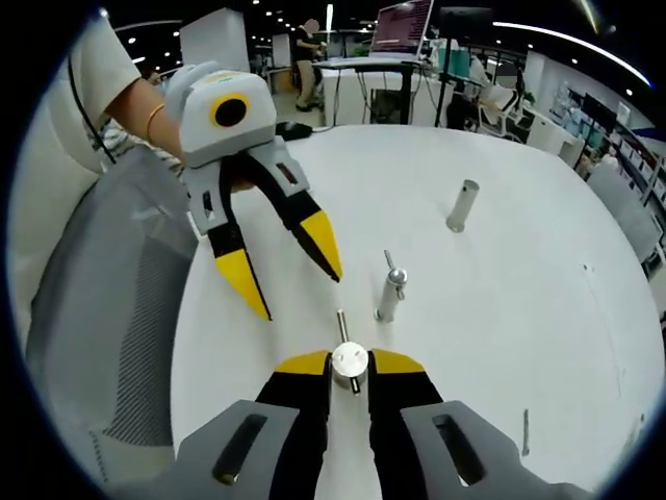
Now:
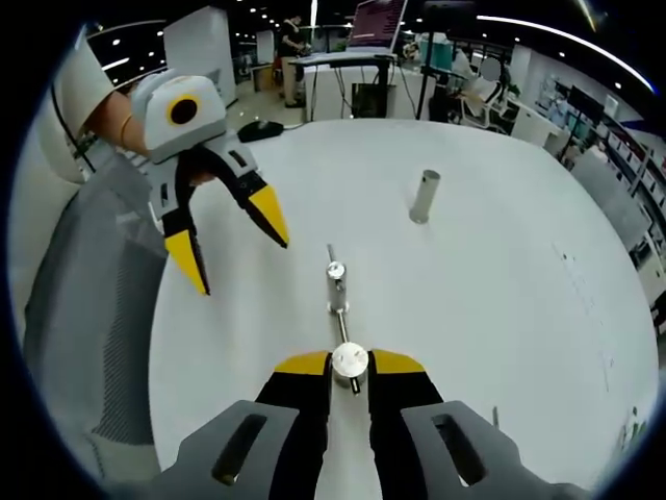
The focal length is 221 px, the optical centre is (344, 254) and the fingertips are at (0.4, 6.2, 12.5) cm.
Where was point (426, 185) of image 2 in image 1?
[466, 194]
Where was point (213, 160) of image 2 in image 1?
[259, 172]
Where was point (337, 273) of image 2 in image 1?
[400, 280]
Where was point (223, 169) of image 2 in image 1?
[269, 183]
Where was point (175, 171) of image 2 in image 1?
[218, 179]
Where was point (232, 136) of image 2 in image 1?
[280, 146]
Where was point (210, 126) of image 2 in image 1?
[258, 132]
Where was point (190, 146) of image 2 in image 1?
[234, 152]
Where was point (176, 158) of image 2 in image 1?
[218, 164]
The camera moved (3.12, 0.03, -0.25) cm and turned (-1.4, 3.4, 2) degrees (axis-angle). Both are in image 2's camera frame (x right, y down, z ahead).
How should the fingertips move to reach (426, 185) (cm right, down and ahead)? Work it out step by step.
In image 1: (466, 194)
Lens distortion: too large to triangulate
Depth by eye: about 21.5 cm
Right of the camera: about 8.7 cm
Down from the camera: about -7.3 cm
Offset = (right, down, depth) - fingertips = (8.7, -7.3, 21.5) - (0.4, 6.2, 12.5) = (8.3, -13.5, 9.0) cm
If I closed now, would that point be between the fingertips? no
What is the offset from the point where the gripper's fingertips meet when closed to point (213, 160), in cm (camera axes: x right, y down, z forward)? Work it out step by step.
In image 1: (259, 172)
Lens distortion: too large to triangulate
Depth by eye: about 15.9 cm
Right of the camera: about -11.6 cm
Down from the camera: about -8.3 cm
Offset = (right, down, depth) - fingertips = (-11.6, -8.3, 15.9) - (0.4, 6.2, 12.5) = (-12.0, -14.5, 3.4) cm
If I closed now, would that point be between the fingertips? no
